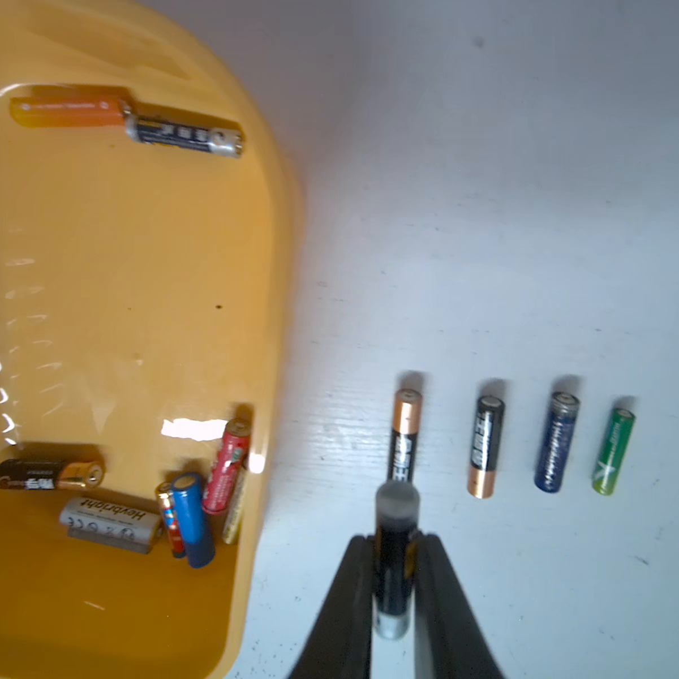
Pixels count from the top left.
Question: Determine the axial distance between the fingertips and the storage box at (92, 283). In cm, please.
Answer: To be level with the storage box at (92, 283), the gripper must still advance 10.3 cm.

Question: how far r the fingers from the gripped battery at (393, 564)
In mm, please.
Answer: The gripped battery at (393, 564) is located 9 mm from the end effector's fingertips.

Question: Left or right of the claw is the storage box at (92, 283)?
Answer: Horizontally, the storage box at (92, 283) is offset from the gripper to the left.

